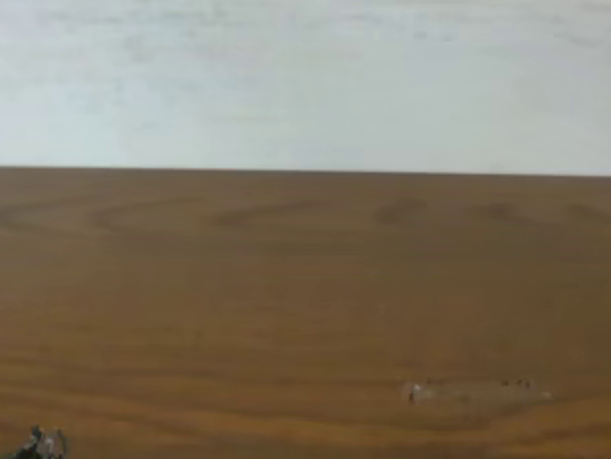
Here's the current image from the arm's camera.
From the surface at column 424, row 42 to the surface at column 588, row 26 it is 14.0 cm.
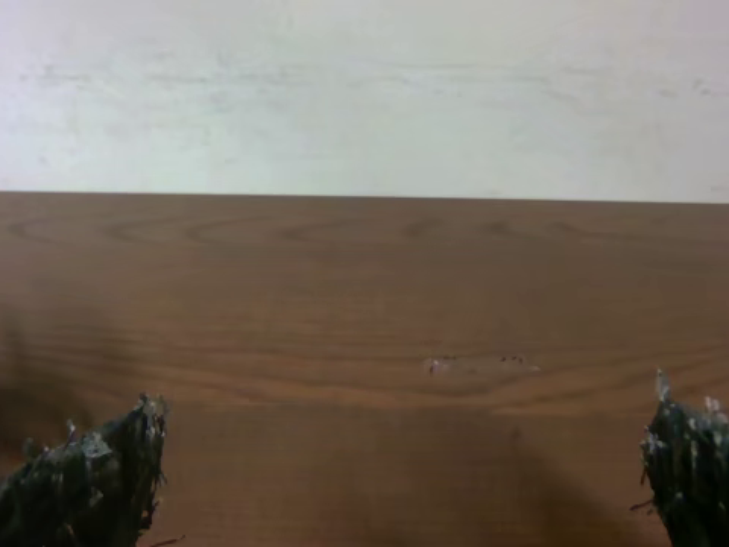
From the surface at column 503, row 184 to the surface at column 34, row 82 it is 56.6 cm.
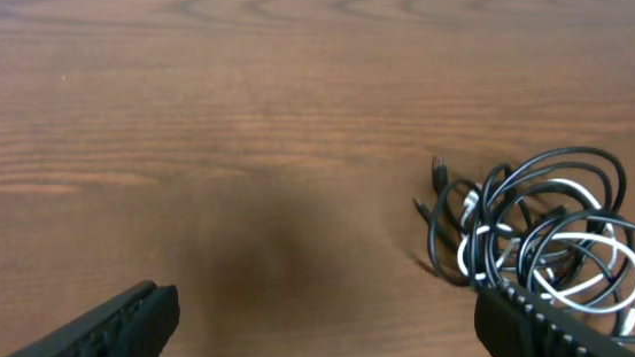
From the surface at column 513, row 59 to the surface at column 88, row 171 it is 47.3 cm.
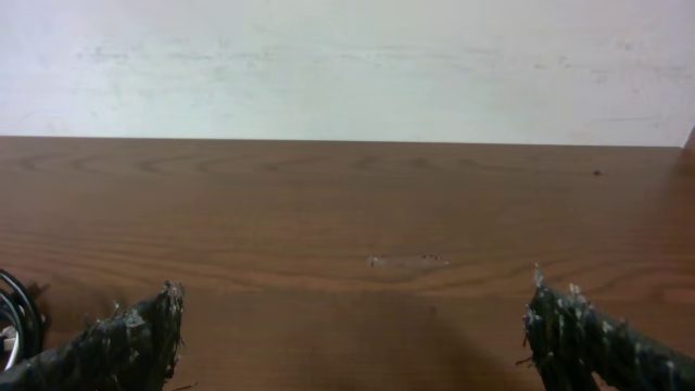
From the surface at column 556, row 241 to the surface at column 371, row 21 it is 39.0 cm.
